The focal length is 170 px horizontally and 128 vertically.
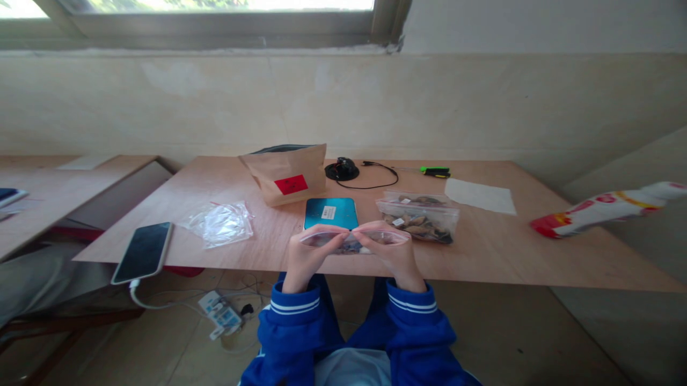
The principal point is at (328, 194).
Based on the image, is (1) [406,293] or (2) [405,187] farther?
(2) [405,187]

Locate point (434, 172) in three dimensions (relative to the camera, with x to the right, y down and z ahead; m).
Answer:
(0.360, -0.099, 0.581)

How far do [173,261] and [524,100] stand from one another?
1.00 m

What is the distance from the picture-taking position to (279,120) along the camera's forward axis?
0.55 meters

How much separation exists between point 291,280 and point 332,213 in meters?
0.22

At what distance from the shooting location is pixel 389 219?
15.91 inches

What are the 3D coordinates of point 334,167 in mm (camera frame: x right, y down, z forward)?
(23, -127, 608)

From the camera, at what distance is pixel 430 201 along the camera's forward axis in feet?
1.40

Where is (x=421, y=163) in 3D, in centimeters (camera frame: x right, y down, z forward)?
(34.8, -15.5, 63.7)

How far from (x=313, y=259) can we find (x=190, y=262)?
1.024 feet

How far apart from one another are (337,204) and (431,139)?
17.78 inches

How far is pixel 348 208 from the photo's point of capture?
0.45 meters

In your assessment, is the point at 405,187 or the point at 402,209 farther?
the point at 405,187

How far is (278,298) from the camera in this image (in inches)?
9.43

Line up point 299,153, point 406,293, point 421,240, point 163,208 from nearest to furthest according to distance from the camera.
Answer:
point 406,293 → point 299,153 → point 421,240 → point 163,208

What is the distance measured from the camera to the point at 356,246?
0.927 feet

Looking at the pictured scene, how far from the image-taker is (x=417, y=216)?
1.276 ft

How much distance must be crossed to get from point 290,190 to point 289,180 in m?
0.05

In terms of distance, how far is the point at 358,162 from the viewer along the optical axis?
64.9 cm

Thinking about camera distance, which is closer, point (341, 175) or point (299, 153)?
point (299, 153)

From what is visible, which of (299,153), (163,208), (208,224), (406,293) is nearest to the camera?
(406,293)

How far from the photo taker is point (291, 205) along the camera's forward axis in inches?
19.51

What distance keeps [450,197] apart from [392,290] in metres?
0.40
